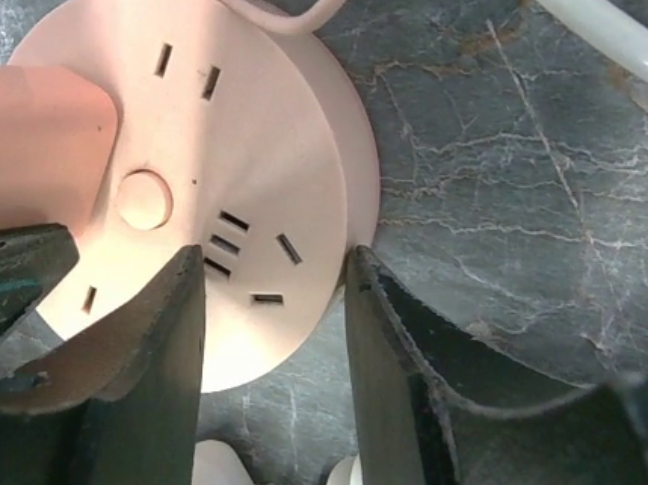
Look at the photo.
Q: Which side of the fingers is the socket at (245, 171) on, and how far over? Answer in a sentence.
A: Measured left/right from the fingertips, the socket at (245, 171) sits 7 mm left.
Q: Along the line the hand is pointing, how far ahead of the fingertips does the socket at (245, 171) lie? Answer in a sentence.
A: The remaining forward travel before the fingers are even with the socket at (245, 171) is 12 mm.
